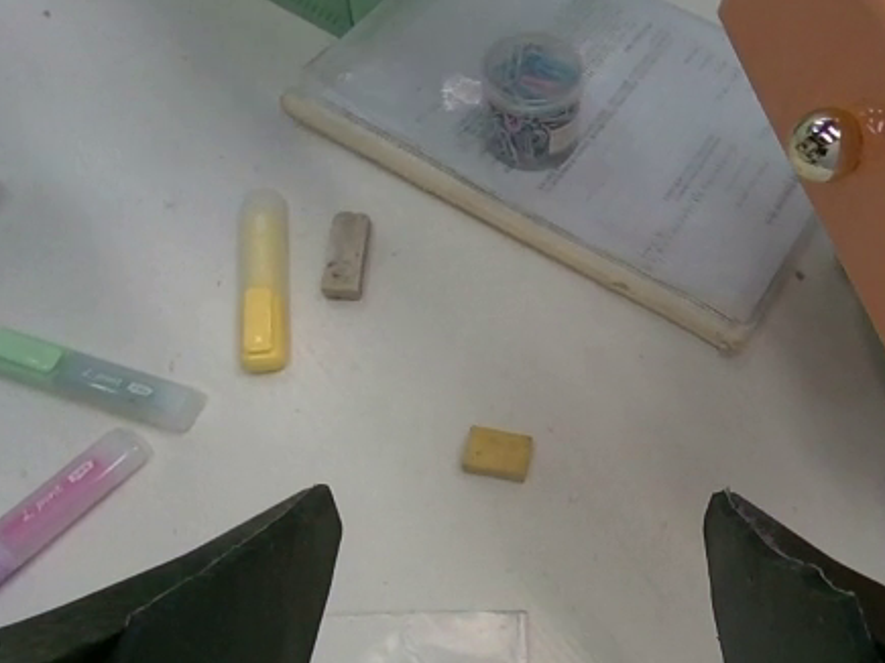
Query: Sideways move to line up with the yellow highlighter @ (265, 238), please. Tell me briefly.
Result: The left/right gap between the gripper fingers and the yellow highlighter @ (265, 238) measures 0.159 m left.
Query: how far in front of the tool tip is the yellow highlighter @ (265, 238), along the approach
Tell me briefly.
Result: To be level with the yellow highlighter @ (265, 238), the gripper must still advance 0.282 m.
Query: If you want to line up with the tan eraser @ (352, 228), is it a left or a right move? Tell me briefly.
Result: To center on the tan eraser @ (352, 228), the arm must translate left.
